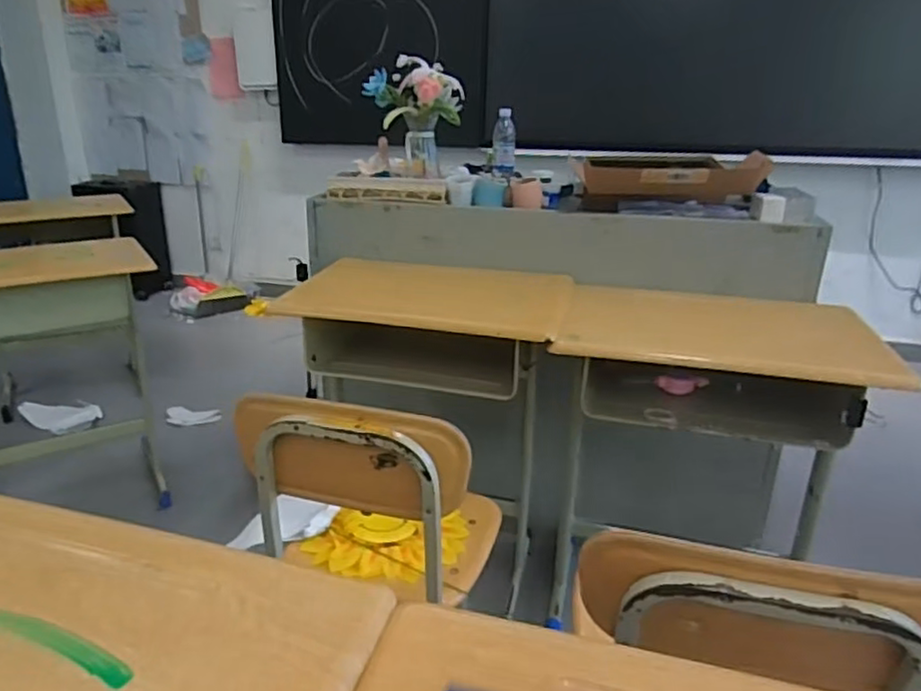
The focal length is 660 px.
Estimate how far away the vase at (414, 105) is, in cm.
167.2
